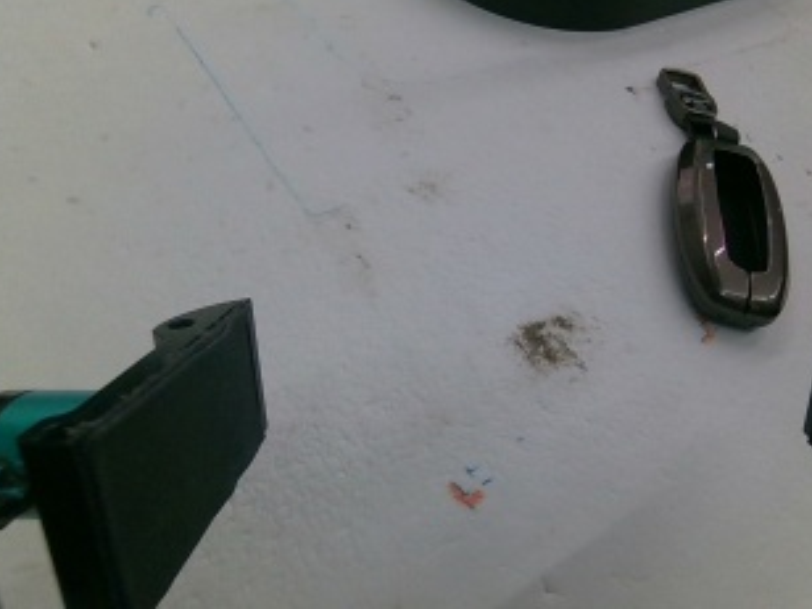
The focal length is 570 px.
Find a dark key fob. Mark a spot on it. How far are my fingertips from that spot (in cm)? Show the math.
Where the fingertips would meet: pixel (526, 330), depth: about 11.4 cm
Dark key fob: pixel (726, 212), depth: about 20.6 cm
Forward = object depth - fingertip depth = 20.6 - 11.4 = 9.2 cm
Right of the fingertips: about 8.0 cm
Down from the fingertips: about -3.7 cm
Distance = sqrt(forward^2 + right^2 + down^2) = sqrt(9.2^2 + 8.0^2 + (-3.7)^2) = 12.7 cm
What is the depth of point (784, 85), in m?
0.304
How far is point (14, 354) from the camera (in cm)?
14.7
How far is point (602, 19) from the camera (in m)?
0.299
